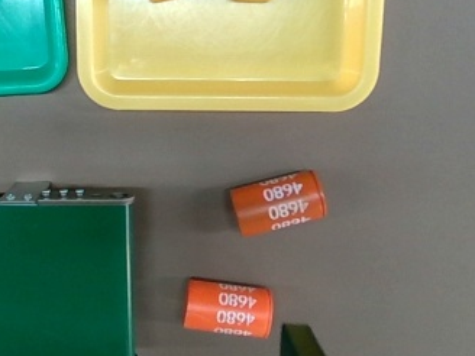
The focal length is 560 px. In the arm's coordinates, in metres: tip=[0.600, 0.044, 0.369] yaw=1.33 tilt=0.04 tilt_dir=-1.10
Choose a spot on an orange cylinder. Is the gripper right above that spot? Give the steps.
Orange cylinder: at (288, 200)
Spot straight below the gripper: (156, 140)
Error right in the image ≈ 0.118 m
Error up in the image ≈ -0.050 m
Image right, in the arm's axes = (cos(yaw), sin(yaw)) = (cos(1.33), sin(1.33)) = (0.238, 0.971)
Image up, in the arm's axes = (-sin(yaw), cos(yaw)) = (-0.971, 0.238)
Move = error right × image right + error up × image up = 0.118 × (0.238, 0.971) + (-0.050) × (-0.971, 0.238) = (0.077, 0.103) m
Goal = tip + move = (0.600, 0.044) + (0.077, 0.103) = (0.677, 0.147) m
Distance to move = √(0.077² + 0.103²) = 0.129 m
Lined up (within 0.02 m)? 0.129 ≥ 0.02, so no
